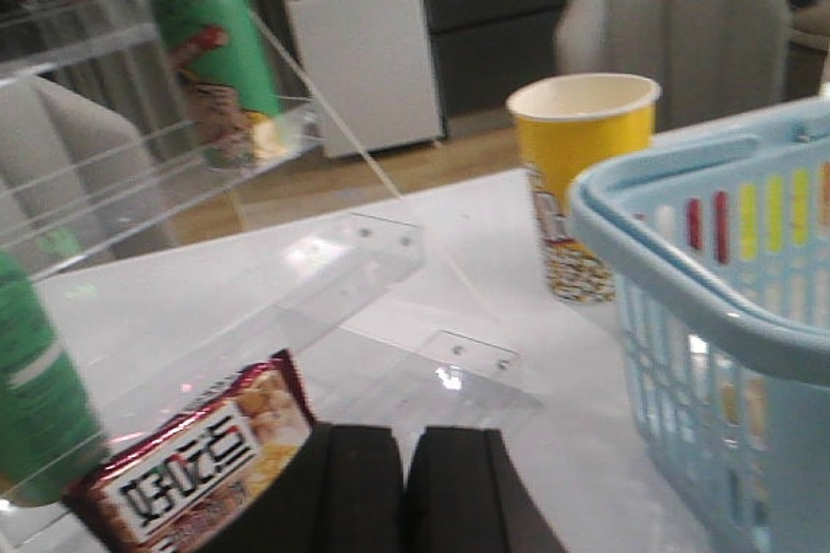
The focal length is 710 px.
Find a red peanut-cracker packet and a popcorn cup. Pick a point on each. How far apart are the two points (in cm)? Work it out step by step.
Red peanut-cracker packet: at (161, 497), depth ≈ 36.4 cm
Popcorn cup: at (579, 119), depth ≈ 55.2 cm
Difference in the image plane ≈ 35.5 cm
Depth difference = 55.2 - 36.4 = 18.8 cm
Distance = √(difference in the image plane² + depth difference²) = √(35.5² + 18.8²) = 40.2 cm
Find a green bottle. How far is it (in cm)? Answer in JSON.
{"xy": [16, 399], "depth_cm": 34.9}
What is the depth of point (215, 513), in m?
0.382
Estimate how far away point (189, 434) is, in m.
0.377
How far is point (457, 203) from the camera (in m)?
0.901
